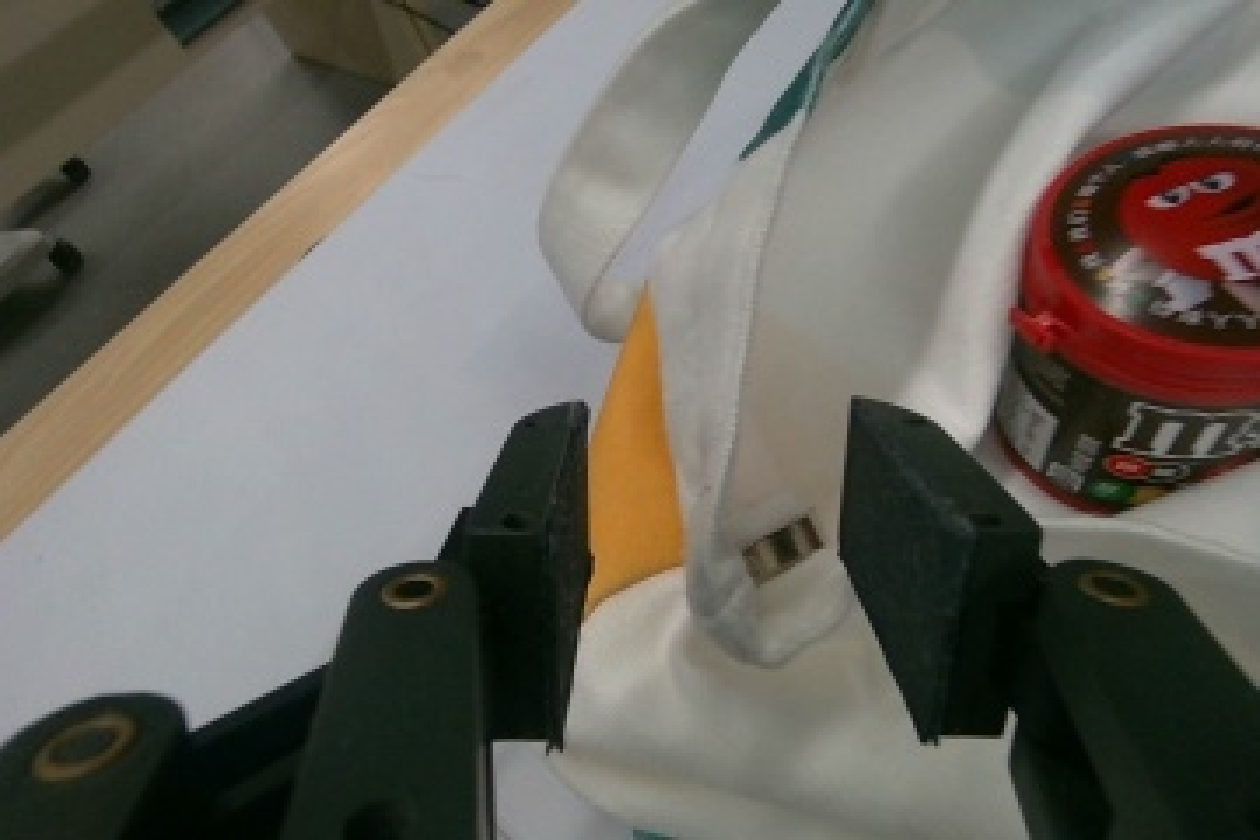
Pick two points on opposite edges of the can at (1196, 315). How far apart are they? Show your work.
Real span ≈ 8.0 cm
Endpoints: (1168, 491), (1227, 128)
Apparent span = sqrt((1227 - 1168)^2 + (491 - 128)^2) = 368 px
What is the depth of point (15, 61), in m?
1.025
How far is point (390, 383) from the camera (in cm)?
28.7
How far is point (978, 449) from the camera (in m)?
0.209
